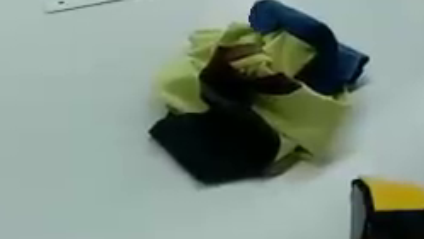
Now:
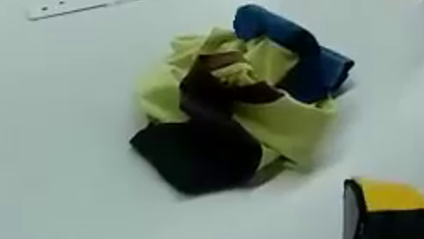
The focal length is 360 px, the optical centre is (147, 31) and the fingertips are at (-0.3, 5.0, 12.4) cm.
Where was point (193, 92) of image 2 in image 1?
[213, 82]
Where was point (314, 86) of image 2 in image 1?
[331, 78]
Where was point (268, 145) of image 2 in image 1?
[286, 136]
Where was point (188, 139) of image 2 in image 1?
[207, 129]
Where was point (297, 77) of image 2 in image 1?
[314, 70]
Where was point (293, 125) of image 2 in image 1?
[311, 116]
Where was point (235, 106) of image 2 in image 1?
[254, 97]
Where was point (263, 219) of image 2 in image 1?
[278, 211]
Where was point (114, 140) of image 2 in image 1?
[133, 131]
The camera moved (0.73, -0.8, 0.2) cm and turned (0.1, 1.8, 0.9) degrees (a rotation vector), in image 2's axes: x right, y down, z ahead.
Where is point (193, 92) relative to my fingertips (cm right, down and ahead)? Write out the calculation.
In image 1: (213, 82)
Lens distortion: too large to triangulate
Estimated depth ≈ 29.9 cm
Right of the camera = (x - centre x) × depth / focal length = (193 - 147) × 29.9 / 360 = 3.8 cm
Down from the camera = (y - centre y) × depth / focal length = (92 - 31) × 29.9 / 360 = 5.1 cm
From the fingertips = (right, down, depth) - fingertips = (3.8, 5.1, 29.9) - (-0.3, 5.0, 12.4) = (4.1, 0.1, 17.5) cm
If I closed now, would that point be between the fingertips? no
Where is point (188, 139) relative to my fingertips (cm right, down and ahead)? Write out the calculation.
In image 1: (207, 129)
Lens distortion: small
Without the rotation = (207, 129) rotated by (-0.1, -1.8, -0.9) degrees = (197, 128)
Shift in y = 128 - 139 = -11 px
Pixels from centre = 128 - 31 = 97 px
Depth = (focal length × move down - pixels from centre × move ahead) / shift = (360 × (-0.8) - 97 × 0.2) / (-11) = (-288 - 19.4) / (-11) = -307.4 / (-11) = 27.9 cm
Right of the camera ≈ 3.3 cm
Down from the camera ≈ 8.6 cm
From the fingertips = (right, down, depth) - fingertips = (3.3, 8.6, 27.9) - (-0.3, 5.0, 12.4) = (3.6, 3.6, 15.5) cm
If I closed now, would that point be between the fingertips? no
